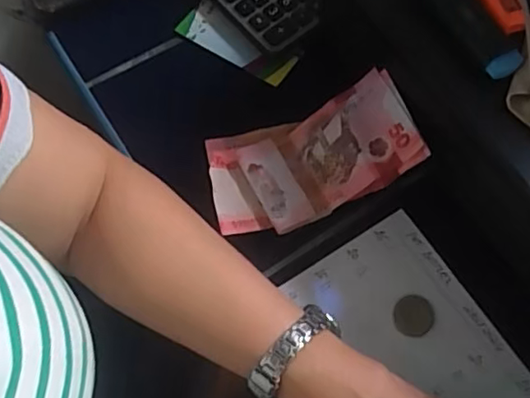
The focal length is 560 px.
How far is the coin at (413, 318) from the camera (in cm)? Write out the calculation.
Endpoints: (413, 294), (413, 337)
True size ≈ 2.8 cm
Size in the image = 337 − 294 = 43 px
Depth = focal length × true size / size in the image = 560 × 2.8 / 43 = 36.5 cm
